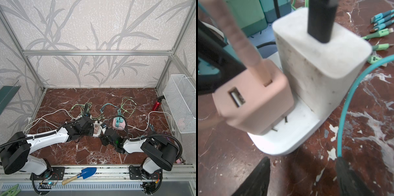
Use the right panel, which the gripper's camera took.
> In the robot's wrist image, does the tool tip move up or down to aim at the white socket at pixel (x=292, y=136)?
up
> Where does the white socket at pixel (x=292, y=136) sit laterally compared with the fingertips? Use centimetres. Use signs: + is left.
0.6
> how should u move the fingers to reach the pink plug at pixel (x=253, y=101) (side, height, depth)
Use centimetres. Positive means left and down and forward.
2.5, -5.8, -0.7
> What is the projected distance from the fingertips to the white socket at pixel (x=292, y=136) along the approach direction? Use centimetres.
1.1
